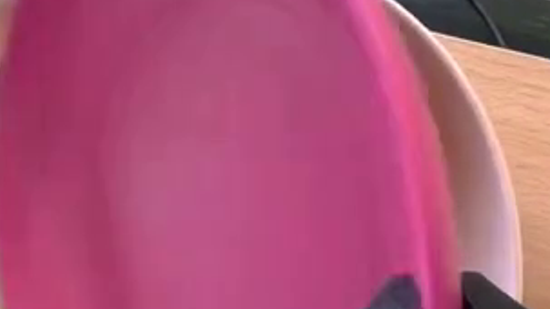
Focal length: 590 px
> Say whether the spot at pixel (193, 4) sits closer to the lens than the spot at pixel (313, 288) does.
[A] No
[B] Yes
[A] No
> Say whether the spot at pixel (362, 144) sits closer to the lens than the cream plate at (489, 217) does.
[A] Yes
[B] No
[A] Yes
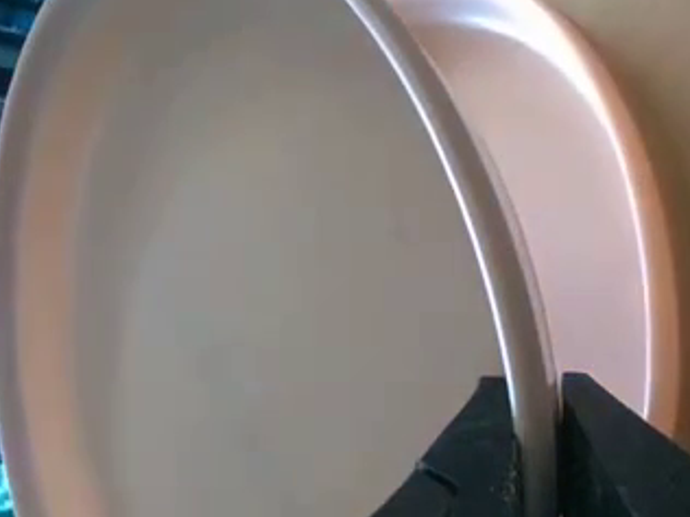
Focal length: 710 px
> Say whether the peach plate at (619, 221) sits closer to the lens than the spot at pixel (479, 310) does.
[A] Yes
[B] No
[B] No
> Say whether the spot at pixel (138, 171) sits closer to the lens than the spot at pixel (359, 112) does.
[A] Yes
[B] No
[B] No
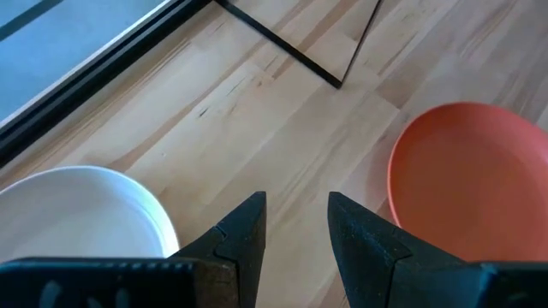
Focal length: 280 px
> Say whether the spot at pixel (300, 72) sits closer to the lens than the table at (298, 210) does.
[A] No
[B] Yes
[A] No
